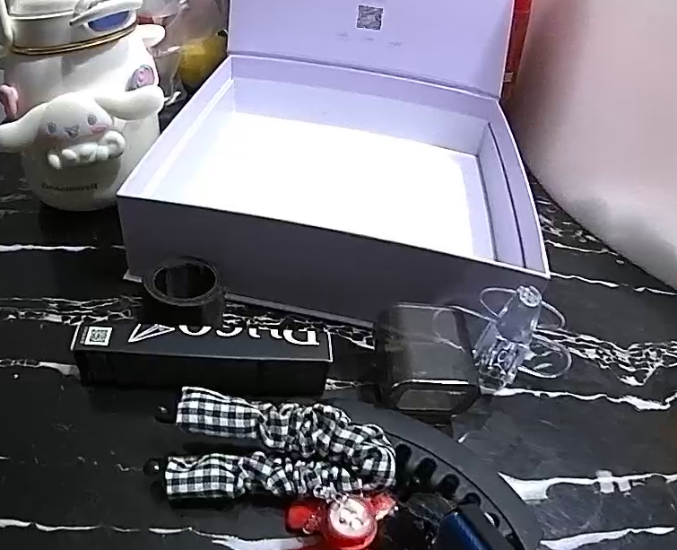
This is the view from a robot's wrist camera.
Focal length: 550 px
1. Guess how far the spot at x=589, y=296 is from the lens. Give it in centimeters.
35.1 cm from the camera.
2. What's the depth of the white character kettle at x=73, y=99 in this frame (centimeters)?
Maybe 26.7 cm.
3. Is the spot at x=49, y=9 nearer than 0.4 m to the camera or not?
Yes
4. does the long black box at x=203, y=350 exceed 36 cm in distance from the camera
No
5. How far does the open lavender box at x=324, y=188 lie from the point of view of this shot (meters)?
Roughly 0.387 m.
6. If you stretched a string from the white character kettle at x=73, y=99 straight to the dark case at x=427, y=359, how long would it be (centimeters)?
Close to 22.8 cm.
